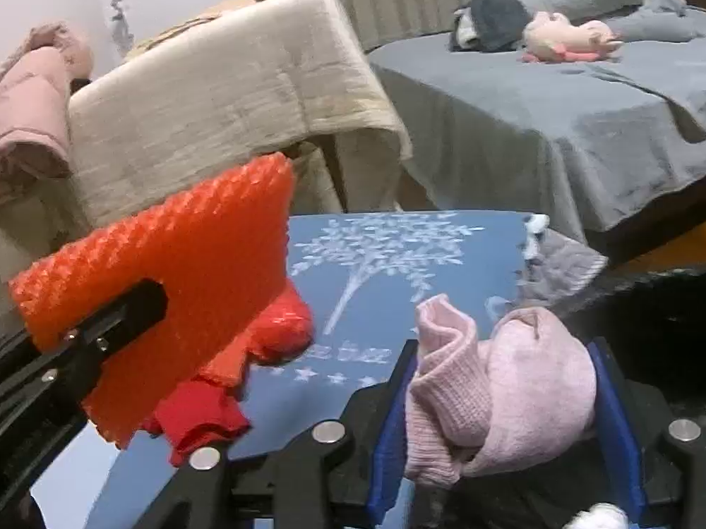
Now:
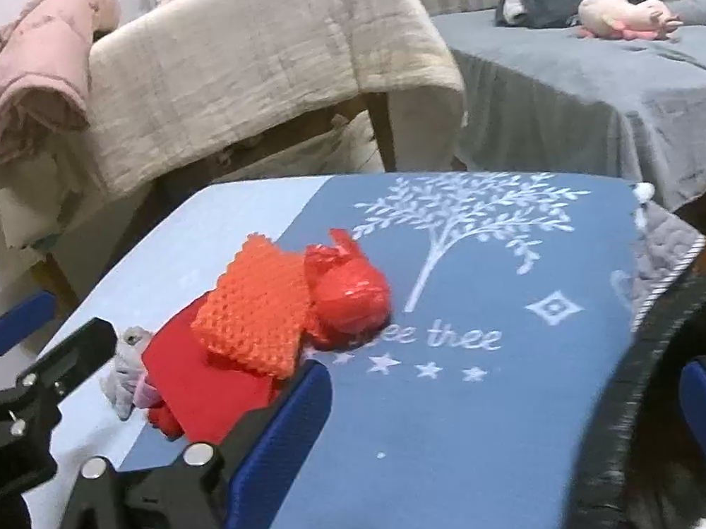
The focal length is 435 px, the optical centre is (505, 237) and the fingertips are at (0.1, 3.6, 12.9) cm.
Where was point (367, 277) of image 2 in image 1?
[293, 308]
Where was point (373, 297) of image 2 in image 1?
[296, 324]
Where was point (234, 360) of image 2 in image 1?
[195, 374]
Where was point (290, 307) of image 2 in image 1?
[238, 333]
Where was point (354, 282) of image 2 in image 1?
[282, 312]
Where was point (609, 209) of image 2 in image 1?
[498, 243]
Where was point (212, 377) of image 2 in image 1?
[182, 386]
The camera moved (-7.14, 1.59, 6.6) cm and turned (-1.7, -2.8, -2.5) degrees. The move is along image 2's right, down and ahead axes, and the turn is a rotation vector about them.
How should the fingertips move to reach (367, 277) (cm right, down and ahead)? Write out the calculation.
Same point in image 1: (293, 308)
Lens distortion: too large to triangulate
Depth by eye ~ 26.0 cm
Right of the camera ~ -8.6 cm
Down from the camera ~ 2.5 cm
From the fingertips = (right, down, depth) - fingertips = (-8.6, 2.5, 26.0) - (0.1, 3.6, 12.9) = (-8.7, -1.1, 13.1) cm
Between the fingers? no
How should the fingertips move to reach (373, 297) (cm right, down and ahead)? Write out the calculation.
Same point in image 1: (296, 324)
Lens distortion: too large to triangulate
Depth by eye ~ 25.0 cm
Right of the camera ~ -7.9 cm
Down from the camera ~ 3.6 cm
From the fingertips = (right, down, depth) - fingertips = (-7.9, 3.6, 25.0) - (0.1, 3.6, 12.9) = (-8.0, 0.0, 12.1) cm
Between the fingers? no
